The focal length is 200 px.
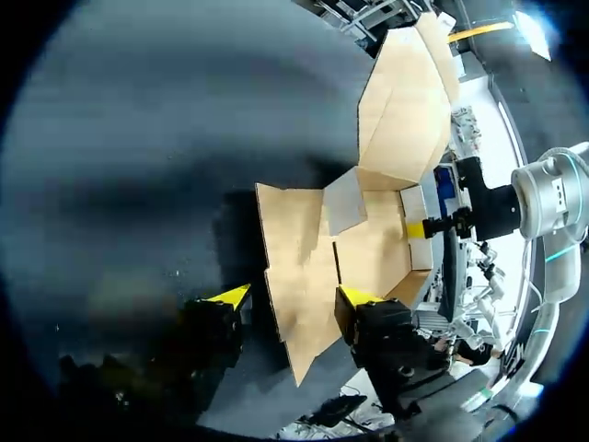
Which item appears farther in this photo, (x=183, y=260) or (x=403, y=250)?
(x=403, y=250)

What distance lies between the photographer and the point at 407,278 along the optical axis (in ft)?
0.806

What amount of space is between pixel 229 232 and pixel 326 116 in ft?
0.530

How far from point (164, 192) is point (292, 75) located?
0.578ft

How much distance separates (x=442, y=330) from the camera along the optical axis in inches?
48.51

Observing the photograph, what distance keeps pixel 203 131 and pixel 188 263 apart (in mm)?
84

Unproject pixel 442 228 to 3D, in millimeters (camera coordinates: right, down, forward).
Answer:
(207, 18, 219)

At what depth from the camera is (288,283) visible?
12.0 centimetres

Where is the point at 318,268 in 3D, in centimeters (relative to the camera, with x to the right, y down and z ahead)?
(1.7, 3.9, 14.2)

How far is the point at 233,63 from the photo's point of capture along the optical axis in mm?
128

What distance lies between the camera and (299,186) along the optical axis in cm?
15.2

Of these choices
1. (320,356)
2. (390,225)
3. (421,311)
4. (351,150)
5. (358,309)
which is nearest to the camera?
(358,309)

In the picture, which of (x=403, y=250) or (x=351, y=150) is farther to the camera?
(x=403, y=250)

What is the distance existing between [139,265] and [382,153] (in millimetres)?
182

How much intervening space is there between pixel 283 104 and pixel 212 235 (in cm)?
13.0

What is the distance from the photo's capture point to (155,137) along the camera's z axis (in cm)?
8.8

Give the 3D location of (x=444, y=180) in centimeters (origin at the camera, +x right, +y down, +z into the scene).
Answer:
(321.8, -78.5, 328.7)

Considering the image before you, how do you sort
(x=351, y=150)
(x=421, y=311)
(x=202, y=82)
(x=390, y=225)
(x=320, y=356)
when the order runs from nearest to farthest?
(x=202, y=82) → (x=320, y=356) → (x=351, y=150) → (x=390, y=225) → (x=421, y=311)

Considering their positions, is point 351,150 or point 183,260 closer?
point 183,260

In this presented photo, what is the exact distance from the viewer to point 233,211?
11.6 cm

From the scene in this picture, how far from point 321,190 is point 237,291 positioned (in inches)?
4.03

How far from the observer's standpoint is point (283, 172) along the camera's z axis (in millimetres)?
144

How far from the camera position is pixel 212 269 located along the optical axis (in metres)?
0.101
